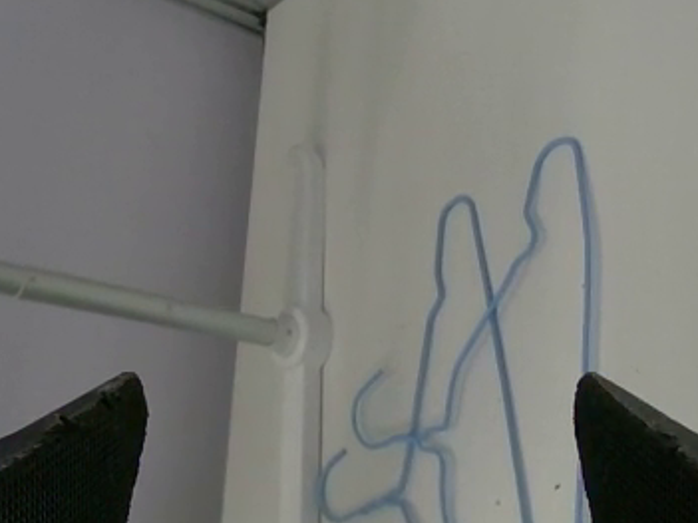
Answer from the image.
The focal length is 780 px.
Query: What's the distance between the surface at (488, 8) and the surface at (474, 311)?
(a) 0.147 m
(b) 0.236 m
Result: b
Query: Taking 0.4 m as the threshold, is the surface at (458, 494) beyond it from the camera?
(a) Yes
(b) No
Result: a
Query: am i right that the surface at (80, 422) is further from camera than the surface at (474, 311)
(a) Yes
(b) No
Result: b
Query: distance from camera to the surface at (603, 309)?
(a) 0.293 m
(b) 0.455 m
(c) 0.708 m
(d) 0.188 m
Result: b
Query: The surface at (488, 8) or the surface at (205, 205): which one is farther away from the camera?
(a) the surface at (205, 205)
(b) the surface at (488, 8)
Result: a
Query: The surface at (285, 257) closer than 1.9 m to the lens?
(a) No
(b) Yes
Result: b
